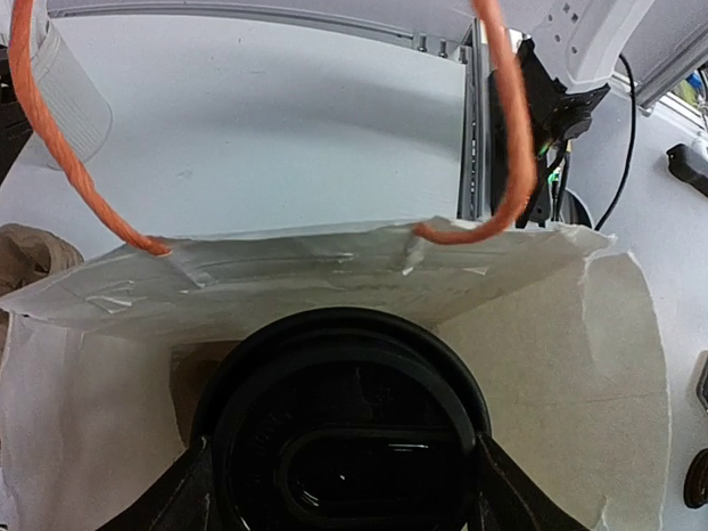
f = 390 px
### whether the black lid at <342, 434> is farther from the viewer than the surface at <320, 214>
No.

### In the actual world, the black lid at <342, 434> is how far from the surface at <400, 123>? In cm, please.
Around 38.4 cm.

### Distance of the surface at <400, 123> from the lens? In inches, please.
Around 16.2 in.

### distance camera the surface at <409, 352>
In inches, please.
Around 3.7 in.

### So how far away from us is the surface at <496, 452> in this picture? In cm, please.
Around 8.1 cm.

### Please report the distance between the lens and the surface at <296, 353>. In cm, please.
Around 8.9 cm.

